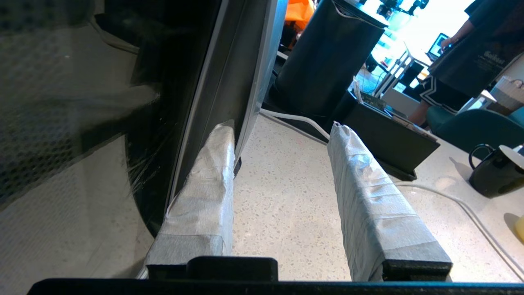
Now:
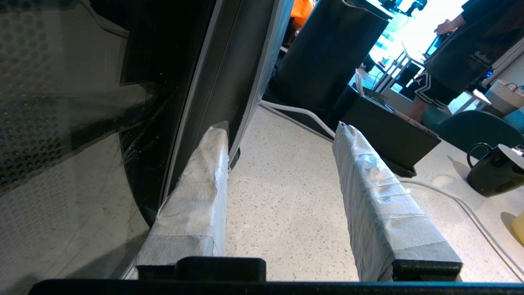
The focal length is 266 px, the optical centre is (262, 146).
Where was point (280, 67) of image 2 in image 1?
[279, 75]
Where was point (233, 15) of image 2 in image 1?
[225, 51]
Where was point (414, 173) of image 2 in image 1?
[414, 177]
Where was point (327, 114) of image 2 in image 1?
[326, 120]
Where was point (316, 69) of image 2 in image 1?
[315, 78]
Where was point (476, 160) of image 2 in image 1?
[479, 161]
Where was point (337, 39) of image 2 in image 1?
[334, 48]
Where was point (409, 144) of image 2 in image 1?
[408, 148]
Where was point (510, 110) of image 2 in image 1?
[517, 107]
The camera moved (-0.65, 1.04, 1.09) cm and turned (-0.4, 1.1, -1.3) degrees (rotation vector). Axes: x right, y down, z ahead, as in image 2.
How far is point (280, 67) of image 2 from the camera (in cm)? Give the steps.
Match in image 1: (279, 75)
Lens distortion: small
Without the rotation = (279, 75) rotated by (0.4, -1.1, 1.3) degrees = (276, 73)
Shift in y = 73 - 67 = 6 px, too small to triangulate
Depth by eye ≈ 50.1 cm
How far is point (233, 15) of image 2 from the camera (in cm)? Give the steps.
Match in image 1: (225, 51)
Lens distortion: small
Without the rotation = (225, 51) rotated by (0.4, -1.1, 1.3) degrees = (222, 48)
Shift in y = 48 - 15 = 33 px
Pixels from centre = 48 - 146 = -98 px
Depth = (focal length * move down - pixels from centre * move ahead) / shift = (266 * 1.04 - (-98) * 1.09) / 33 = (276.64 - (-106.82)) / 33 = 383.46 / 33 = 11.6 cm
